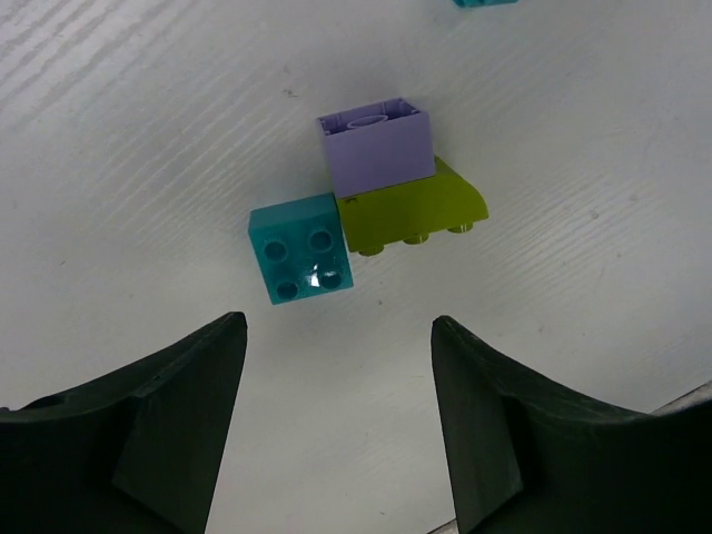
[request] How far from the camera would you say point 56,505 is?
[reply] Roughly 2.4in
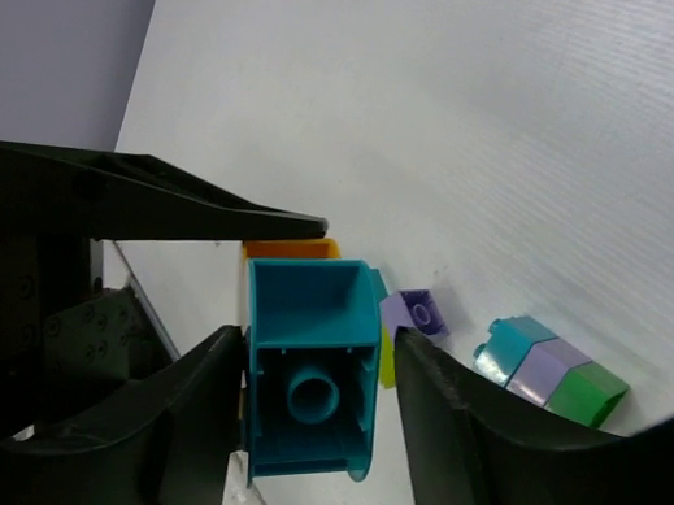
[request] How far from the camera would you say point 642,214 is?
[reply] Roughly 9.5in
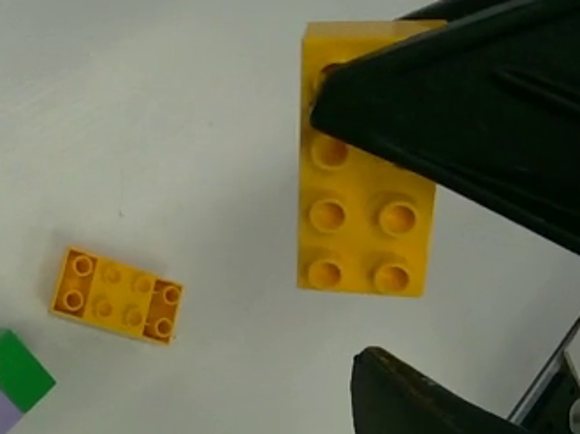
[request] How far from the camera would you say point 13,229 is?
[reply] Roughly 11.8in
